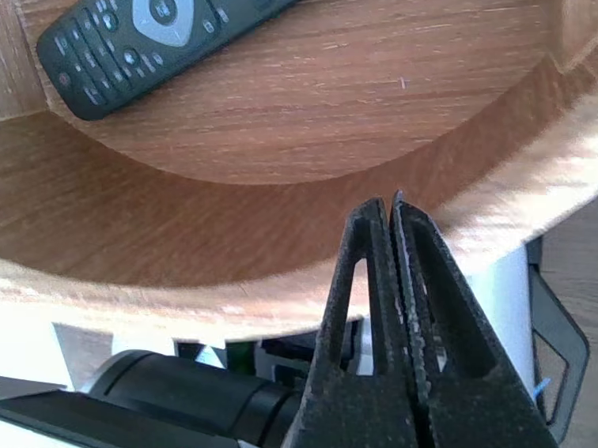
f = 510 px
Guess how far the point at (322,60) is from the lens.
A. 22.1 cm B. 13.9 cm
A
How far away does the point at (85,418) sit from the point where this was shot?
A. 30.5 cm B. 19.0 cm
A
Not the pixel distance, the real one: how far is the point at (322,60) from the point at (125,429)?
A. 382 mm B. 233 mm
B
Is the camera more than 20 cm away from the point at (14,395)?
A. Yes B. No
A
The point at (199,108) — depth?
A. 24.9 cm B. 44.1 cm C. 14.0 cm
A
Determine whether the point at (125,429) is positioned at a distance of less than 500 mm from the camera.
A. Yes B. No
A
